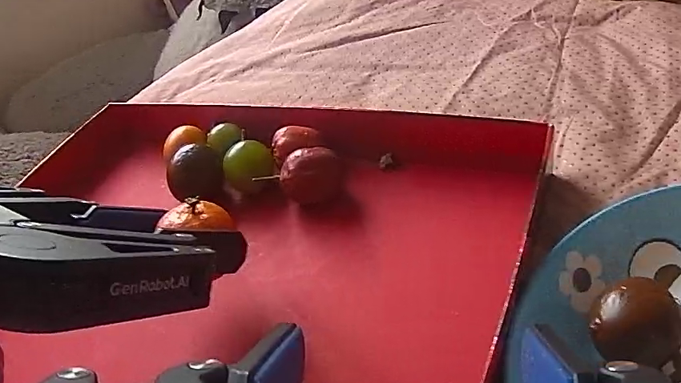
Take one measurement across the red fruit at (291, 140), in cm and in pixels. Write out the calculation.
True size: about 2.9 cm
Edges: (271, 149), (318, 130)
Size in pixels = sqrt((318 - 271)^2 + (149 - 130)^2) = 51 px
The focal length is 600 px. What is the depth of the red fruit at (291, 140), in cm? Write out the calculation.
Distance = focal length * true size / size in pixels = 600 * 2.9 / 51 = 34.1 cm
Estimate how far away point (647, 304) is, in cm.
21.7
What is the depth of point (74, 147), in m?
0.388
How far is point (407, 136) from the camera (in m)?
0.346
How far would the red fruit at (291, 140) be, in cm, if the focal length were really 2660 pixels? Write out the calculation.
Distance = focal length * true size / size in pixels = 2660 * 2.9 / 51 = 151.3 cm
